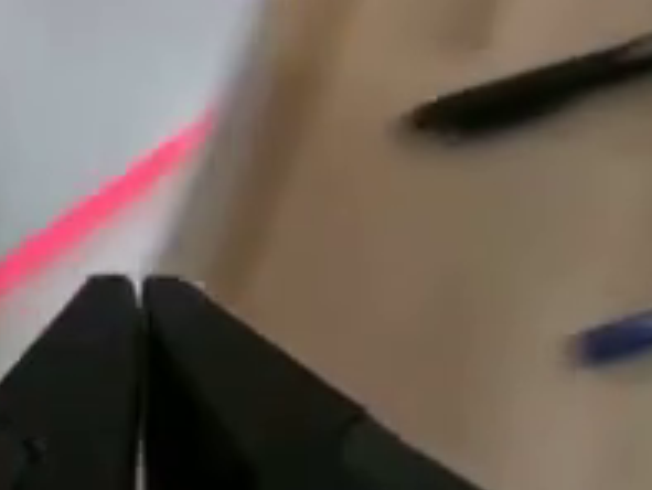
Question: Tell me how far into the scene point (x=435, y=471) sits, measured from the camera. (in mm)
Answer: 72mm

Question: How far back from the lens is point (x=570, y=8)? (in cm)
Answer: 34.0cm

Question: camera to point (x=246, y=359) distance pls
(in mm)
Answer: 86mm

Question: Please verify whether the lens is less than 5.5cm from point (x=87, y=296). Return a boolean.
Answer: False

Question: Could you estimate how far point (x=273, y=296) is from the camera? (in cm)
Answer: 30.0cm

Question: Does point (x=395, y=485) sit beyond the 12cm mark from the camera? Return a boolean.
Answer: False

